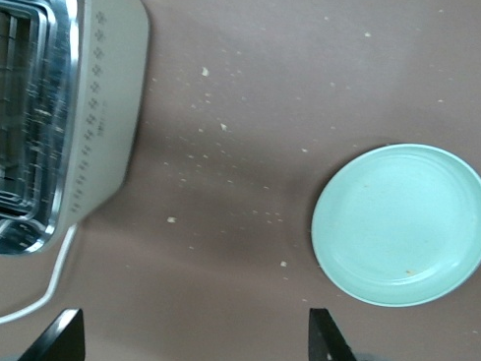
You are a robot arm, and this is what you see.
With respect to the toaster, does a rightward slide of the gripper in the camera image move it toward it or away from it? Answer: Away from it.
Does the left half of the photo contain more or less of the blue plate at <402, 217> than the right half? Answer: Less.
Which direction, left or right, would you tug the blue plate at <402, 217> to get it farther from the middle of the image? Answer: Right.
